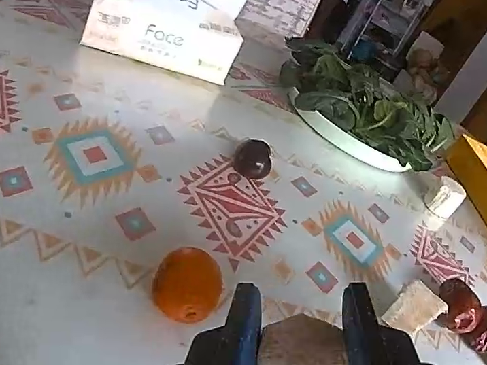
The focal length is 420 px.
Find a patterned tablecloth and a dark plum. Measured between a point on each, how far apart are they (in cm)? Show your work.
Patterned tablecloth: pixel (86, 164), depth ≈ 21.2 cm
Dark plum: pixel (252, 158), depth ≈ 27.0 cm
Gap across the image ≈ 8.9 cm
Depth gap = 27.0 − 21.2 = 5.8 cm
Straight-line distance = √(gap across the image² + depth gap²) = √(8.9² + 5.8²) = 10.6 cm
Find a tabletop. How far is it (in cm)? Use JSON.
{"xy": [45, 272], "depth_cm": 15.2}
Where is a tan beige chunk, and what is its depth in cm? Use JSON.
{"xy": [302, 364], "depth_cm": 10.6}
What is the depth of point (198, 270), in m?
0.161
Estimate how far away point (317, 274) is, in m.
0.241
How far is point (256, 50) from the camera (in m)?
0.499
